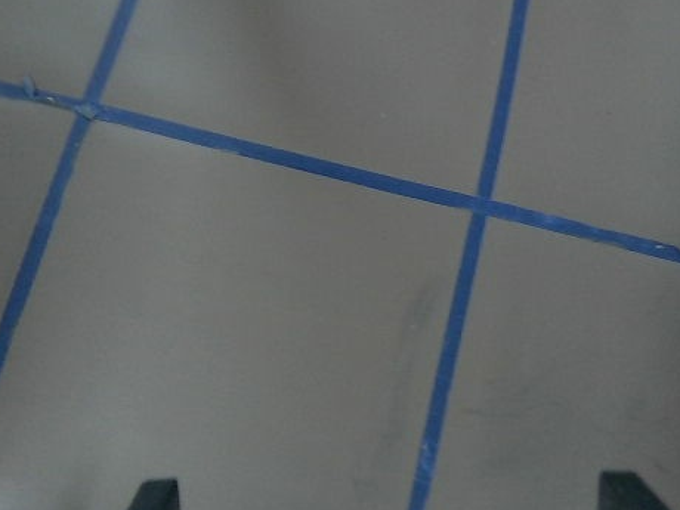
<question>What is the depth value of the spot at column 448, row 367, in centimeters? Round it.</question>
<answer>39</answer>
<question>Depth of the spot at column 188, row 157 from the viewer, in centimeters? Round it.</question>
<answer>41</answer>
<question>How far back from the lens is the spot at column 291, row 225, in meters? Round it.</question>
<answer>0.40</answer>
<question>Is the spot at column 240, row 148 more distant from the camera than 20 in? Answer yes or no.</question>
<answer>no</answer>
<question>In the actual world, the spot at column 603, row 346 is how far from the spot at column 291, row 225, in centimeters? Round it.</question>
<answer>19</answer>
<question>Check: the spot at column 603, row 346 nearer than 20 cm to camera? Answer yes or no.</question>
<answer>no</answer>
